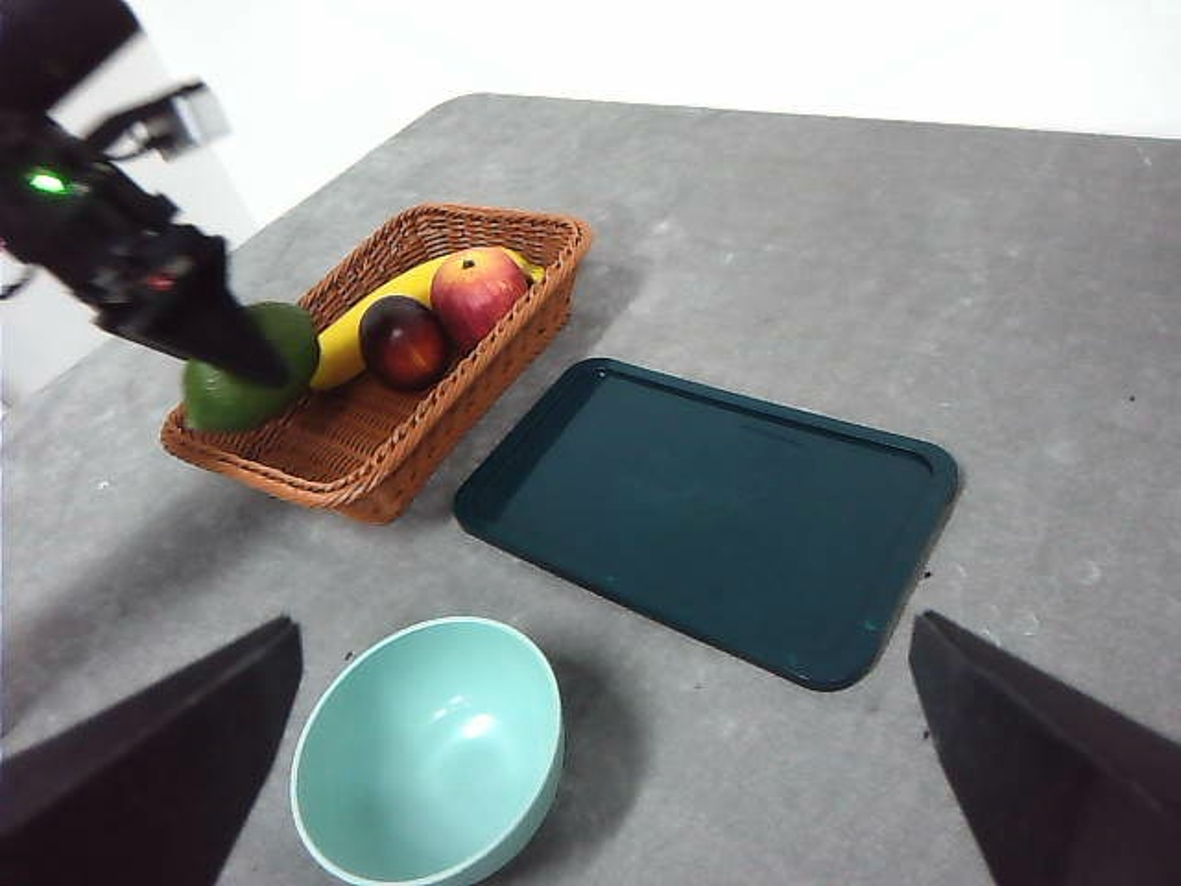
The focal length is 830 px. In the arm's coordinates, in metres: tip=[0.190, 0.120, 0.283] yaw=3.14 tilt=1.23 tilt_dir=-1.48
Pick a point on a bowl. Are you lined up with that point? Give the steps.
Bowl: at (429, 754)
Going straight down, the gripper lands: below the image
Error right in the image ≈ -0.151 m
Error up in the image ≈ 0.128 m
Image right, in the arm's axes = (cos(yaw), sin(yaw)) = (cos(3.14), sin(3.14)) = (-1.000, 0.002)
Image up, in the arm's axes = (-sin(yaw), cos(yaw)) = (-0.002, -1.000)
Move = error right × image right + error up × image up = -0.151 × (-1.000, 0.002) + 0.128 × (-0.002, -1.000) = (0.151, -0.128) m
New position = tip + move = (0.190, 0.120) + (0.151, -0.128) = (0.341, -0.008) m
Length of the move = √(0.151² + (-0.128)²) = 0.198 m
Lined up (within 0.02 m)? 0.198 ≥ 0.02, so no
